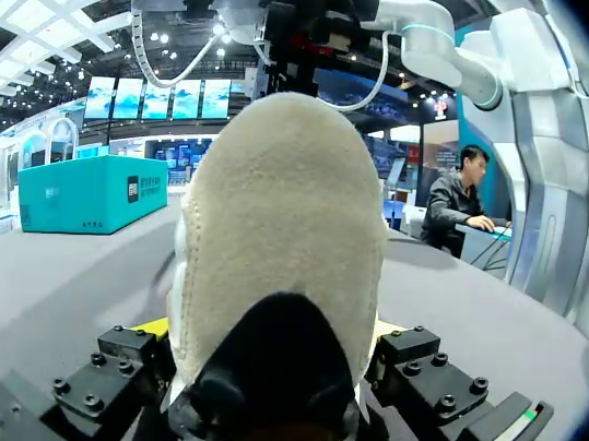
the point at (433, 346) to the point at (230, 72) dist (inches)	206.3
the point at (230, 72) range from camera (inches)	157.7
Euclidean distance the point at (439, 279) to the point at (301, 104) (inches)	11.0
